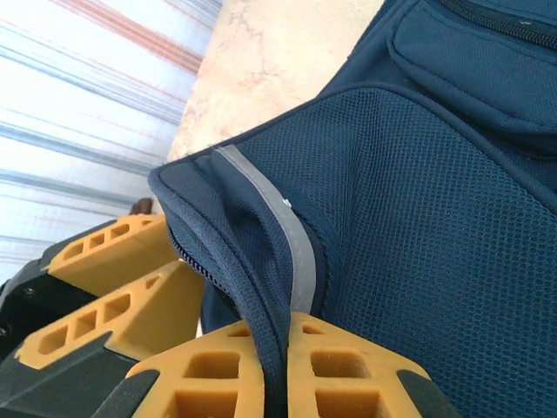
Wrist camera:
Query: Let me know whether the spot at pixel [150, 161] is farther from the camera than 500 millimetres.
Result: Yes.
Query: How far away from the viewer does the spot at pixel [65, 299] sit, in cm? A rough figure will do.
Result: Close to 16 centimetres.
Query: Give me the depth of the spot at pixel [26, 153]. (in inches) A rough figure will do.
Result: 22 inches or so.
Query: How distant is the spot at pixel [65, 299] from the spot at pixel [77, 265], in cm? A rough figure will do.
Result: It comes to 2 centimetres.
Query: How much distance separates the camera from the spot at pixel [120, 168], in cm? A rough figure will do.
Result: It's about 64 centimetres away.
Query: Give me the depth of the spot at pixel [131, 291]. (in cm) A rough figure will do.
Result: The camera is 13 centimetres from the spot at pixel [131, 291].
